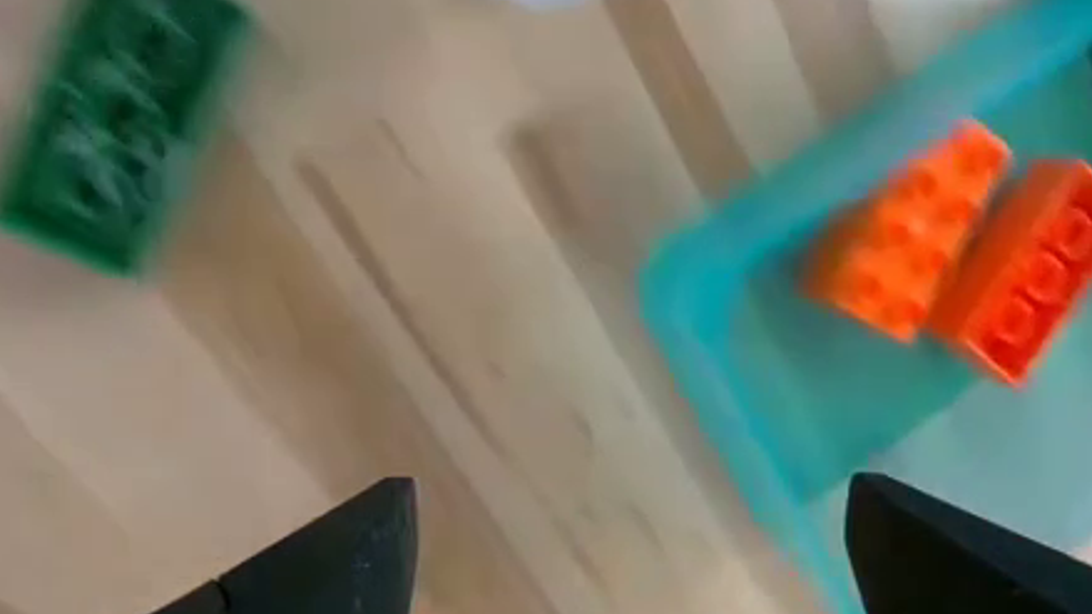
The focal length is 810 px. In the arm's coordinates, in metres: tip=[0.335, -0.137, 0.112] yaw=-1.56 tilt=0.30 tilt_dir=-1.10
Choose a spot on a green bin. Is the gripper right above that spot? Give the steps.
Green bin: at (749, 369)
Spot straight below the gripper: (484, 339)
Error right in the image ≈ 0.084 m
Error up in the image ≈ -0.014 m
Image right, in the arm's axes = (cos(yaw), sin(yaw)) = (cos(-1.56), sin(-1.56)) = (0.011, -1.000)
Image up, in the arm's axes = (-sin(yaw), cos(yaw)) = (1.000, 0.011)
Move = error right × image right + error up × image up = 0.084 × (0.011, -1.000) + (-0.014) × (1.000, 0.011) = (-0.013, -0.084) m
New position = tip + move = (0.335, -0.137) + (-0.013, -0.084) = (0.322, -0.221) m
Length of the move = √((-0.013)² + (-0.084)²) = 0.085 m
Lined up (within 0.02 m)? 0.085 ≥ 0.02, so no
